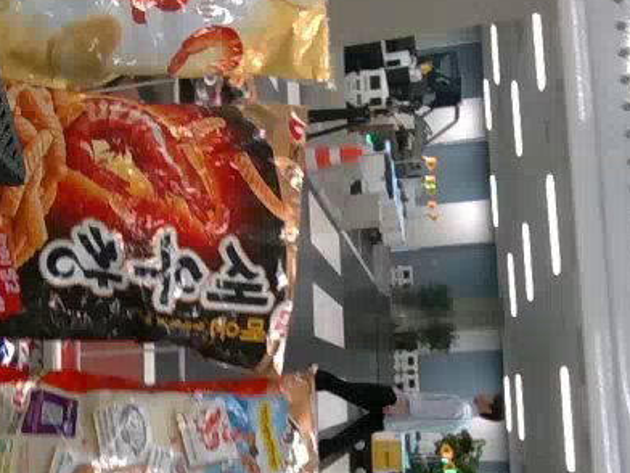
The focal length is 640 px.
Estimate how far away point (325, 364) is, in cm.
576.5
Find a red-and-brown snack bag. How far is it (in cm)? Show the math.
Location: (150, 227)
Endpoints: (113, 338), (132, 100)
Span in pixels = √((132 - 113)² + (338 - 100)²) = 239 px
Real span ≈ 13.6 cm
Distance = focal length · real span / span in pixels = 640 · 13.6 / 239 = 36.4 cm
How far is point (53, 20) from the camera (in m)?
0.369
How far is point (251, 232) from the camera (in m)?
0.379
